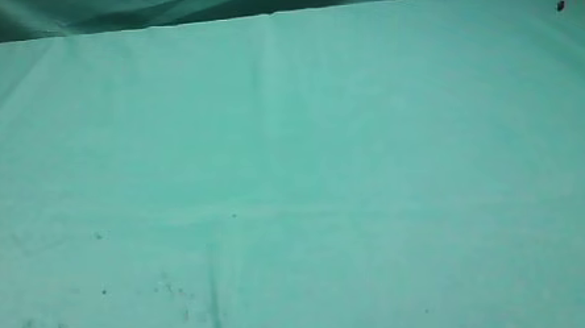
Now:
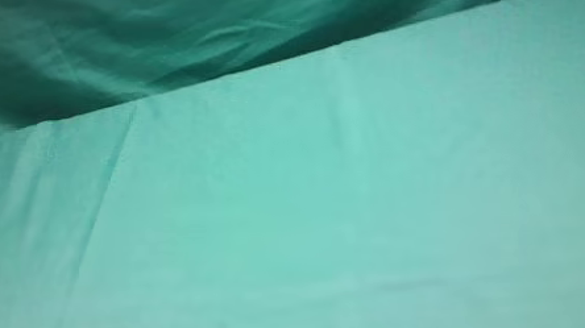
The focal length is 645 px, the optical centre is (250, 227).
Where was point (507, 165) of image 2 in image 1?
[417, 123]
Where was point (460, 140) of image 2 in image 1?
[375, 99]
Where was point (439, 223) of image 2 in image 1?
[343, 165]
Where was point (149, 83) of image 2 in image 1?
[71, 25]
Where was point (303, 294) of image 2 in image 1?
[192, 215]
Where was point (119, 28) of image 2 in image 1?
out of view
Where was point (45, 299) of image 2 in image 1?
out of view
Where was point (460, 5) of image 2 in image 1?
out of view
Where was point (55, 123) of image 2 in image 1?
out of view
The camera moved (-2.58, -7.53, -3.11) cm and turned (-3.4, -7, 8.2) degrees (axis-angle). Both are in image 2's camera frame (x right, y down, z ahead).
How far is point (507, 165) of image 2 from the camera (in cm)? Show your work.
Match in image 1: (417, 123)
Lens distortion: small
With the camera's turn undone = (417, 123) rotated by (3.4, 7, -8.2) degrees = (486, 49)
Parallax in y = 49 − 165 = -116 px
Pixels from centre = 49 − 227 = -178 px
Depth = (focal length × move down − pixels from centre × move ahead) ÷ parallax = (645 × (-7.53) − (-178) × (-3.11)) ÷ (-116) = (-4856.85 − 553.58) ÷ (-116) = -5410.43 ÷ (-116) = 46.6 cm
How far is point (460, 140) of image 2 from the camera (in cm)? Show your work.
Match in image 1: (375, 99)
Lens distortion: small
With the camera's turn undone = (375, 99) rotated by (3.4, 7, -8.2) degrees = (438, 31)
Parallax in y = 31 − 140 = -109 px
Pixels from centre = 31 − 227 = -196 px
Depth = (focal length × move down − pixels from centre × move ahead) ÷ parallax = (645 × (-7.53) − (-196) × (-3.11)) ÷ (-109) = (-4856.85 − 609.56) ÷ (-109) = -5466.41 ÷ (-109) = 50.2 cm
